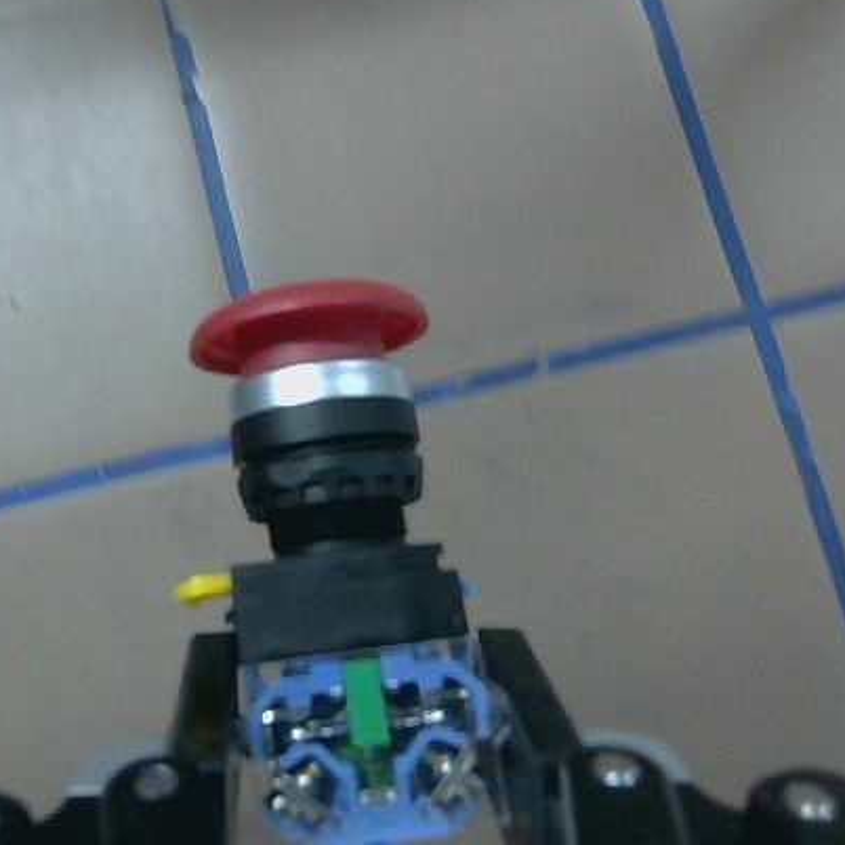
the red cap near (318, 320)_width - 1.3 centimeters
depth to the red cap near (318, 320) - 15.8 centimeters
